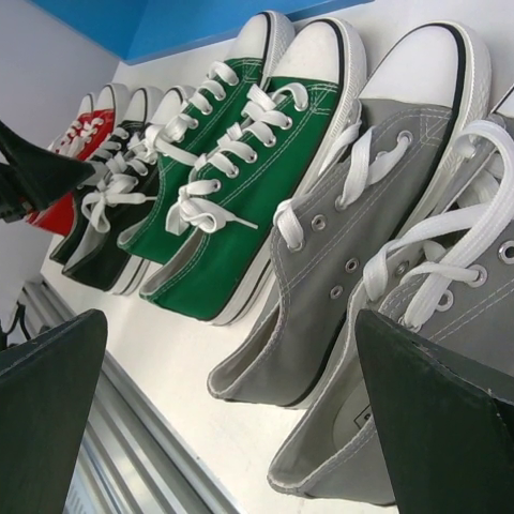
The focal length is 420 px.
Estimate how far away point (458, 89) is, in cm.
21.9
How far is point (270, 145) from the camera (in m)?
0.307
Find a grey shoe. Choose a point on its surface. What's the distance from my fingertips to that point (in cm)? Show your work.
Where the fingertips would meet: pixel (230, 317), depth: about 14.9 cm
Grey shoe: pixel (427, 88), depth: about 22.6 cm
Forward = object depth - fingertip depth = 22.6 - 14.9 = 7.7 cm
Right of the fingertips: about 10.5 cm
Down from the fingertips: about -11.4 cm
Distance = sqrt(forward^2 + right^2 + down^2) = sqrt(7.7^2 + 10.5^2 + (-11.4)^2) = 17.3 cm
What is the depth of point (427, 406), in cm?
8.9
